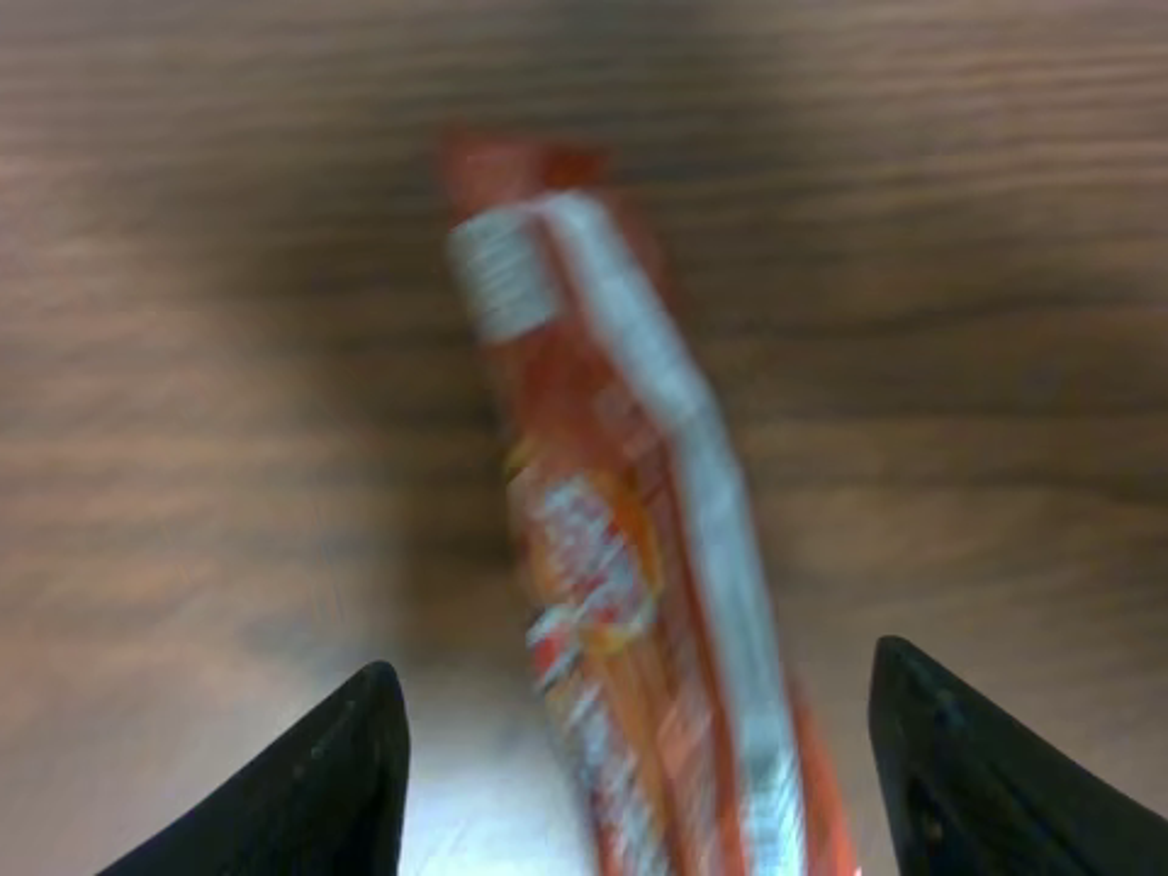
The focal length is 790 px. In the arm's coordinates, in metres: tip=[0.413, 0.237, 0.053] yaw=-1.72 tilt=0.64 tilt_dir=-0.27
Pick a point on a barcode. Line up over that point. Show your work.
Barcode: pixel (495, 256)
Where the gripper would land: (588, 679)
Offset right in the image ≈ -0.021 m
Offset up in the image ≈ 0.085 m
Image right, in the arm's axes = (cos(yaw), sin(yaw)) = (cos(-1.72), sin(-1.72)) = (-0.149, -0.989)
Image up, in the arm's axes = (-sin(yaw), cos(yaw)) = (0.989, -0.149)
Move = offset right × image right + offset up × image up = -0.021 × (-0.149, -0.989) + 0.085 × (0.989, -0.149) = (0.087, 0.008) m
New position = tip + move = (0.413, 0.237) + (0.087, 0.008) = (0.500, 0.245) m
Length of the move = √(0.087² + 0.008²) = 0.087 m
Already lined up (within 0.02 m)? 0.087 ≥ 0.02, so no
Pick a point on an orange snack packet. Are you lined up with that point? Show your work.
Orange snack packet: pixel (675, 709)
Where the gripper would land: (588, 679)
Offset right in the image ≈ 0.017 m
Offset up in the image ≈ -0.006 m
Image right, in the arm's axes = (cos(yaw), sin(yaw)) = (cos(-1.72), sin(-1.72)) = (-0.149, -0.989)
Image up, in the arm's axes = (-sin(yaw), cos(yaw)) = (0.989, -0.149)
Move = offset right × image right + offset up × image up = 0.017 × (-0.149, -0.989) + (-0.006) × (0.989, -0.149) = (-0.008, -0.016) m
New position = tip + move = (0.413, 0.237) + (-0.008, -0.016) = (0.405, 0.221) m
Length of the move = √((-0.008)² + (-0.016)²) = 0.018 m
Lined up (within 0.02 m)? 0.018 < 0.02, so yes
